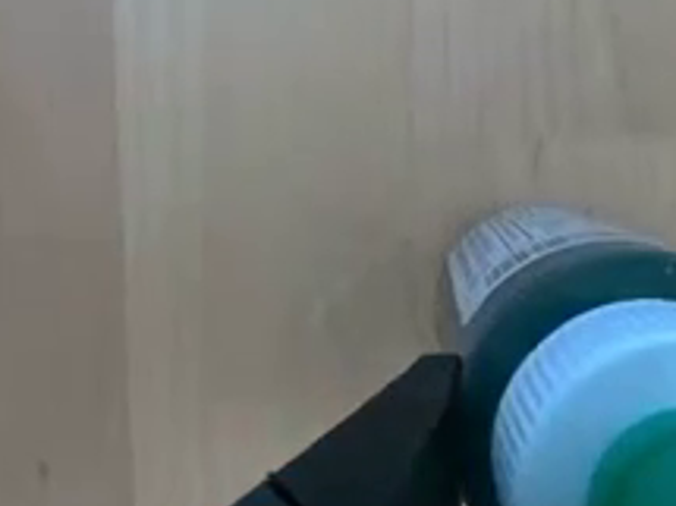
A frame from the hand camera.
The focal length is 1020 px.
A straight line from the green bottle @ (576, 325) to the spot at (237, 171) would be 9.4cm long.
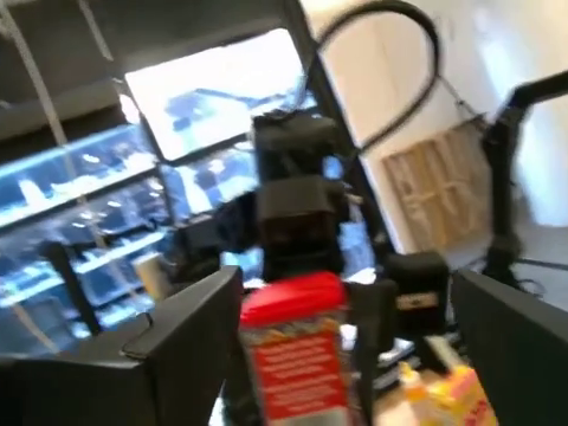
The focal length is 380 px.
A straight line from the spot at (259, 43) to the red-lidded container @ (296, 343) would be 350.3cm long.
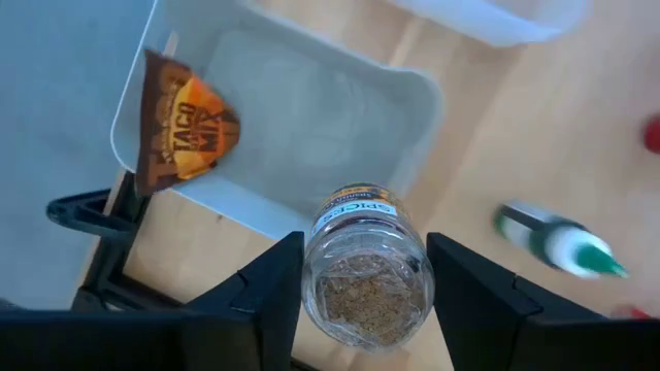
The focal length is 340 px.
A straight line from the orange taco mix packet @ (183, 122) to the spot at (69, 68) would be 125.9cm long.
